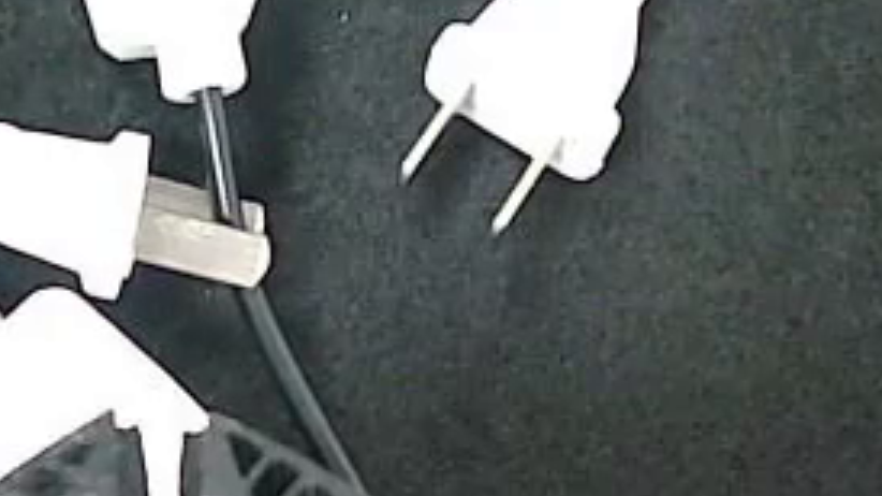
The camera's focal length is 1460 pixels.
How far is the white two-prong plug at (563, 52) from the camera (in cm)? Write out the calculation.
Real size ≈ 2.1 cm
Opposite edges: (467, 19), (631, 76)
Size in the image = √((631 − 467)² + (76 − 19)²) = 174 px
Distance from the camera = focal length × real size / size in the image = 1460 × 2.1 / 174 = 17.6 cm
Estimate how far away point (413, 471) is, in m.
0.180
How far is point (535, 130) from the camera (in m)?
0.177
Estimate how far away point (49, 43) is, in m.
0.180
